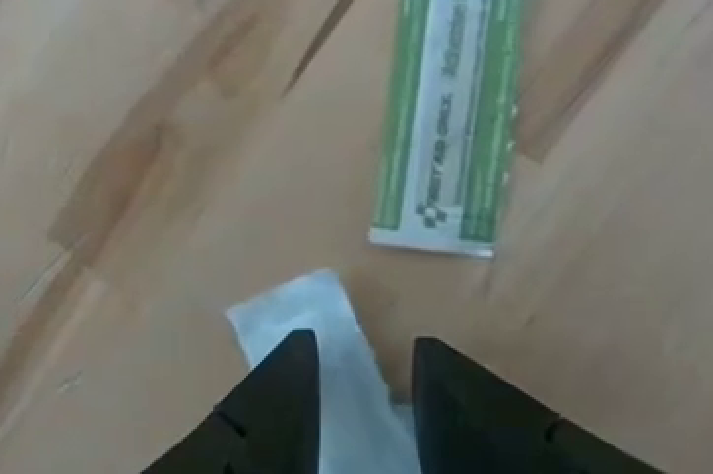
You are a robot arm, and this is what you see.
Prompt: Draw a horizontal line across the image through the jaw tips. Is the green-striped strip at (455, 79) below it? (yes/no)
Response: No

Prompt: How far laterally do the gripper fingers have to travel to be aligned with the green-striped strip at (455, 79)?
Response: 1.5 cm right

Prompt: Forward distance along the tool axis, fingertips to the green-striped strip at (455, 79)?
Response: About 1.8 cm

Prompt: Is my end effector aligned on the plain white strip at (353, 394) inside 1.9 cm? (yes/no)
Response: Yes

